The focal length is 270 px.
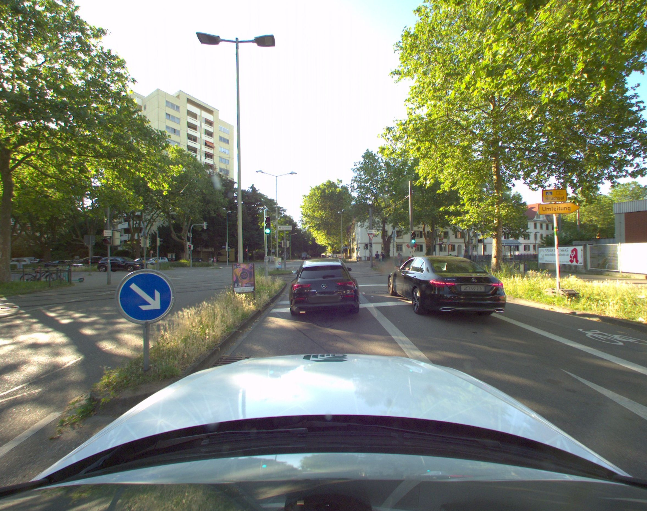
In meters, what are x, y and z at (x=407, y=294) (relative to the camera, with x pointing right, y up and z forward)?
(2.40, -1.10, 7.71)

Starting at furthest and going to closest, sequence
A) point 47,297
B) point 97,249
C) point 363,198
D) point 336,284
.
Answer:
point 97,249 > point 363,198 > point 47,297 > point 336,284

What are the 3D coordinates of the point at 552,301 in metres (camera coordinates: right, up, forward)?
(6.62, -1.30, 7.77)

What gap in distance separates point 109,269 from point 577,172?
1467 inches

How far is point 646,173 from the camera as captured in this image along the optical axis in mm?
11833

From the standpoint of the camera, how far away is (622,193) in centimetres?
7728

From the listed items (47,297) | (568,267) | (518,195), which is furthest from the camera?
(518,195)

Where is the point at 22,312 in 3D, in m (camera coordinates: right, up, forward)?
(-9.05, -1.69, 7.95)

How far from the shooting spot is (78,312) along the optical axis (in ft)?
25.6

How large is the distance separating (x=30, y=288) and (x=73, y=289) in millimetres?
1677

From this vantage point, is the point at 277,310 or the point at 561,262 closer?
the point at 277,310

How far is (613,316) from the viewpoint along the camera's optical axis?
614 centimetres

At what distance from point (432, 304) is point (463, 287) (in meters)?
0.73

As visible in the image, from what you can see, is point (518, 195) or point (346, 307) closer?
point (346, 307)

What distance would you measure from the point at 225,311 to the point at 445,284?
4.68 meters

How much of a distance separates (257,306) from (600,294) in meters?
10.7

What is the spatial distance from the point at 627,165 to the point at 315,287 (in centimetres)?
1745

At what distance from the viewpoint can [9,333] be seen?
5.83 metres

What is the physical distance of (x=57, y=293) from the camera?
39.6ft

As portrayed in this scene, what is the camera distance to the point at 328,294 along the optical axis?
602cm

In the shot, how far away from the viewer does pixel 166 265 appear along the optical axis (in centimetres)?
2930

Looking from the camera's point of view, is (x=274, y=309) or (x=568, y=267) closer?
(x=274, y=309)

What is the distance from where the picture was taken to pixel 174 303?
344cm
